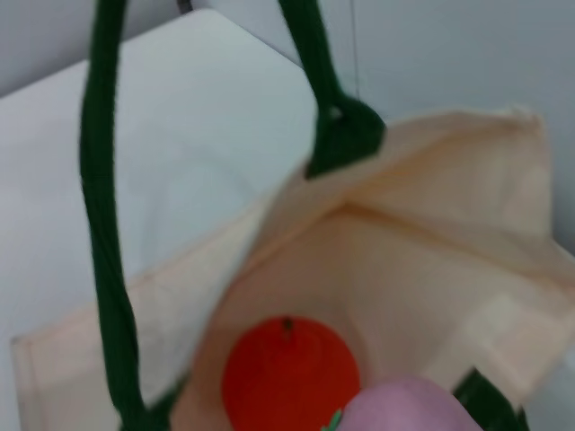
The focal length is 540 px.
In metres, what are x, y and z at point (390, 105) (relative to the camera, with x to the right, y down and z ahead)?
(0.097, -0.112, 0.545)

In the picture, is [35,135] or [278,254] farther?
[35,135]

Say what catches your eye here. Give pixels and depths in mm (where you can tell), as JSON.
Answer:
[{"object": "peach", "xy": [404, 409]}, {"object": "open handbag", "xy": [422, 269], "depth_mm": 411}, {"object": "orange", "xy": [290, 373], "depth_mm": 360}]

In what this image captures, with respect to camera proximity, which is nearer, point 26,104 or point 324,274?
point 324,274

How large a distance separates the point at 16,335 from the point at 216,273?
162 mm

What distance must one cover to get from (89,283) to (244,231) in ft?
0.44

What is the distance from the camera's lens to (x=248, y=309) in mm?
410

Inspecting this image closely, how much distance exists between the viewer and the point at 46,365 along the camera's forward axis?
406mm

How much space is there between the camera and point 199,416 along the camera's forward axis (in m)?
0.36

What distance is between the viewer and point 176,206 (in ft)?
1.64

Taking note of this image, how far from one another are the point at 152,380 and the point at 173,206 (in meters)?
0.17

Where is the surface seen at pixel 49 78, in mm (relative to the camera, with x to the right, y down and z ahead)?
(-310, -177, 700)

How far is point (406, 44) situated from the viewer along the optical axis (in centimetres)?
48.0

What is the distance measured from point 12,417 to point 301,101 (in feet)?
1.27

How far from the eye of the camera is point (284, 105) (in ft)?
1.91

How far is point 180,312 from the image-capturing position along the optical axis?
418 millimetres

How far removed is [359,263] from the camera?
1.384 feet
